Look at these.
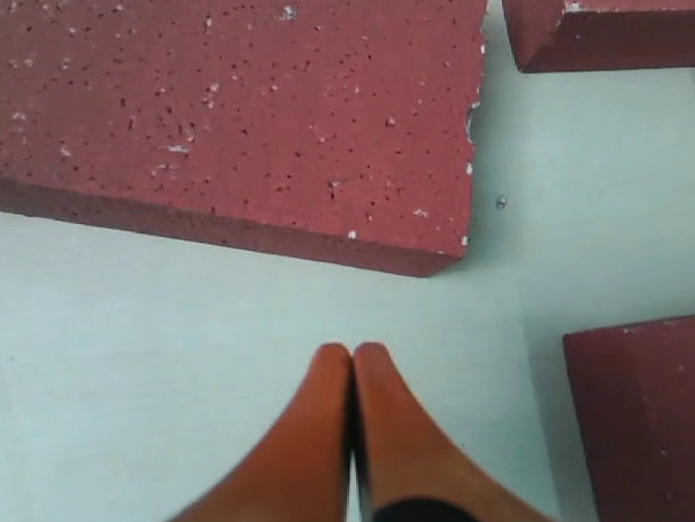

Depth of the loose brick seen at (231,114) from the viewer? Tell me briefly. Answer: Roughly 196 mm from the viewpoint.
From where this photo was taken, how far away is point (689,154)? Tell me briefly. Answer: Approximately 282 mm.
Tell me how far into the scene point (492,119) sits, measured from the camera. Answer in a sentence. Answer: It's roughly 269 mm from the lens.
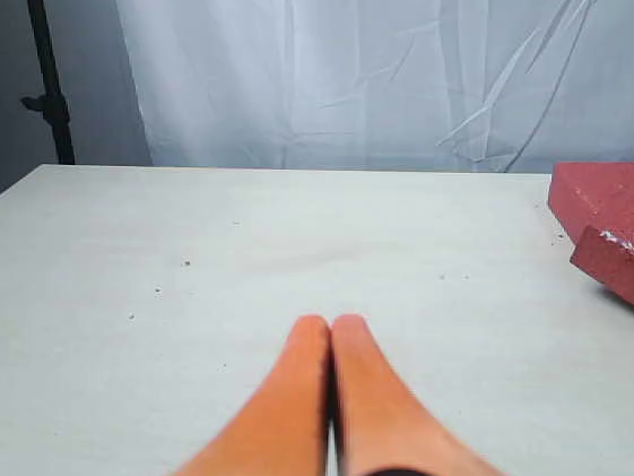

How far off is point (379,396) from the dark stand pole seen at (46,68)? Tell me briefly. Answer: Close to 752 mm.
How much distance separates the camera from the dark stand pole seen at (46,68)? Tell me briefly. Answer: About 705 mm from the camera.
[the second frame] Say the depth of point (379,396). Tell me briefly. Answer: 84 mm or so.
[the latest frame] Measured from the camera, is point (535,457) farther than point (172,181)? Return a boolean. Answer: false
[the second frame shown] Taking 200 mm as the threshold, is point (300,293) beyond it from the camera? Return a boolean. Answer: true
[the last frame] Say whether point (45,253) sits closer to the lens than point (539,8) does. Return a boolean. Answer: true
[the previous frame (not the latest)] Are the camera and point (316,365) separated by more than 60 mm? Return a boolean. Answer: true
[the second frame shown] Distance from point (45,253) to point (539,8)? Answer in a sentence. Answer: I get 580 mm.
